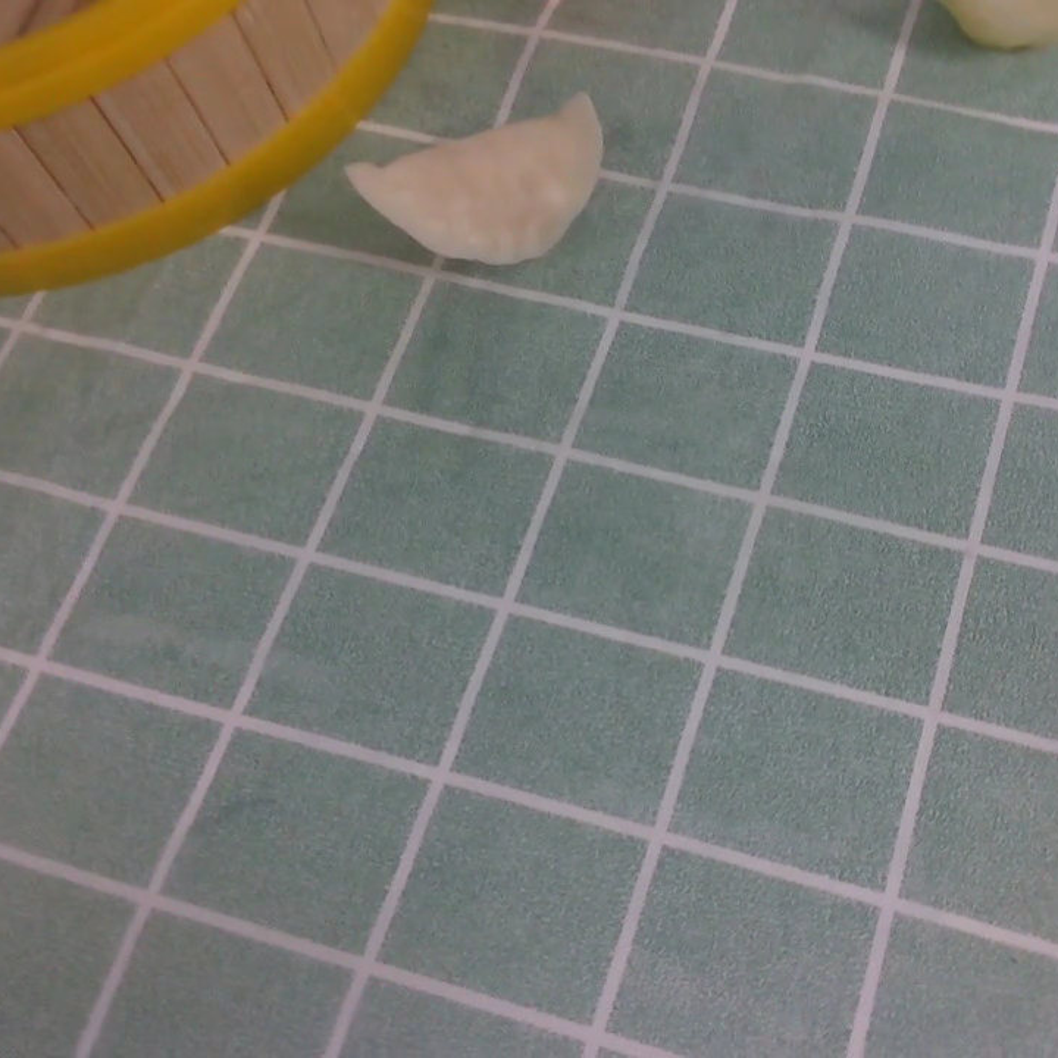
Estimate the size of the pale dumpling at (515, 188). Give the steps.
Real size ≈ 5.1 cm
Edge pixels: (397, 225), (599, 162)
Size in pixels = √((599 − 397)² + (225 − 162)²) = 212 px
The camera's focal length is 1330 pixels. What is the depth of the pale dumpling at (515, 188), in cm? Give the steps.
Distance from the camera = focal length × real size / size in pixels = 1330 × 5.1 / 212 = 32.0 cm
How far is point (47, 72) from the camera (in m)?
0.288
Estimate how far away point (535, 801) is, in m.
0.283
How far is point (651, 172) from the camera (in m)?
0.349
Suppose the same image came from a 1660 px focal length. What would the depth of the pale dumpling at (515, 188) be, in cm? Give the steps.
Distance from the camera = focal length × real size / size in pixels = 1660 × 5.1 / 212 = 39.9 cm
